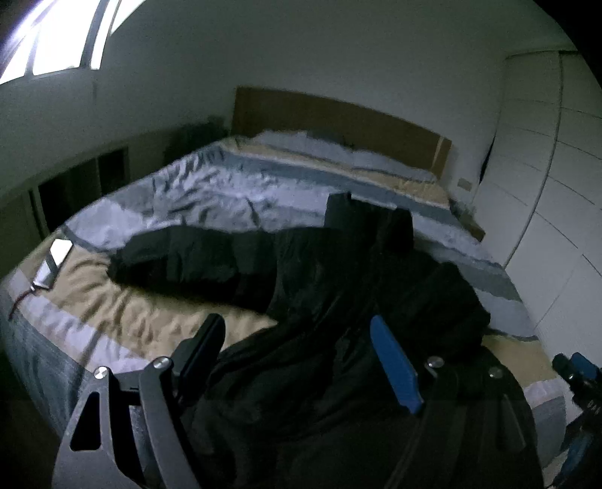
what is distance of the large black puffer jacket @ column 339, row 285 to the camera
41.8 centimeters
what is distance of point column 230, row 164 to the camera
112.0 centimeters
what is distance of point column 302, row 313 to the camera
35.9 centimeters
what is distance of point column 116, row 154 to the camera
109.2 centimeters
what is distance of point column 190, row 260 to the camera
39.9 centimeters
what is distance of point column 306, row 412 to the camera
22.3 centimeters
